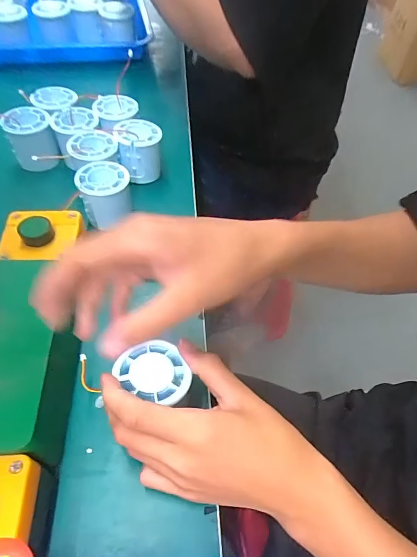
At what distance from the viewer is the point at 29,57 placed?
26.16 inches

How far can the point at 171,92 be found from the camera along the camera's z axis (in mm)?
653

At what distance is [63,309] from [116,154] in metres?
0.268

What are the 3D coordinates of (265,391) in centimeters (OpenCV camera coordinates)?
(8.7, 17.4, 55.2)

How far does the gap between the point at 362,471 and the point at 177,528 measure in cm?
23.9

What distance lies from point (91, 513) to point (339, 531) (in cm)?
17.1

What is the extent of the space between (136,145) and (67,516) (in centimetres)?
37.9

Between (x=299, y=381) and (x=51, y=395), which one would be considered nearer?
(x=51, y=395)

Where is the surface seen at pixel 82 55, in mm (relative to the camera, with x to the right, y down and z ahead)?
(-202, -351, 671)

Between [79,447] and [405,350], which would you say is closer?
[79,447]

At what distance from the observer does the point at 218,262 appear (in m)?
0.240

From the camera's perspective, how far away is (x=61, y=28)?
703 millimetres

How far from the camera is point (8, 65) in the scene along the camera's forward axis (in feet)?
2.168

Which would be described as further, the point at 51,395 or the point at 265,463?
the point at 51,395

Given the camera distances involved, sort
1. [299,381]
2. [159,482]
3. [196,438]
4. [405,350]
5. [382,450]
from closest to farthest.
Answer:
[196,438] < [159,482] < [382,450] < [405,350] < [299,381]

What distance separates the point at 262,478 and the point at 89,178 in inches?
13.30

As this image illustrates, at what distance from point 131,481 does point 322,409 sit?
32.8cm

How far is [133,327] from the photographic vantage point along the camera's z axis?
22.7 centimetres

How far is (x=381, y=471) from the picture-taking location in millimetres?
372

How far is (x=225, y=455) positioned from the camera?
0.219m

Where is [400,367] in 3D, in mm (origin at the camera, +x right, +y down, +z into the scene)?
(268, 125, 502)

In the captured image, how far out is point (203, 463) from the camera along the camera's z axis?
22.0cm

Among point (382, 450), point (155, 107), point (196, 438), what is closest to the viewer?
point (196, 438)
